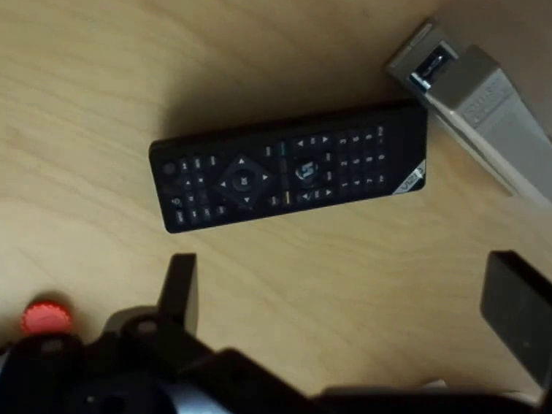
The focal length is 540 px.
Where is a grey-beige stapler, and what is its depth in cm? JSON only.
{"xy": [502, 123], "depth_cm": 28.0}
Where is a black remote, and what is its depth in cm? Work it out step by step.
Position in the image: (290, 166)
Edges: (155, 189), (426, 141)
Apparent size = √((426 - 155)² + (189 - 141)²) = 275 px
Physical size ≈ 15.6 cm
Distance from the camera = focal length × physical size / apparent size = 540 × 15.6 / 275 = 30.6 cm
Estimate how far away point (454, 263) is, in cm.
38.4
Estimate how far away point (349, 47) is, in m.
0.31
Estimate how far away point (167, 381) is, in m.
0.10
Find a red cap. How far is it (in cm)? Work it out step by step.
Position in the image: (46, 320)
Edges: (21, 319), (72, 316)
Apparent size = √((72 - 21)² + (319 - 316)²) = 51 px
Physical size ≈ 3.2 cm
Distance from the camera = focal length × physical size / apparent size = 540 × 3.2 / 51 = 33.9 cm
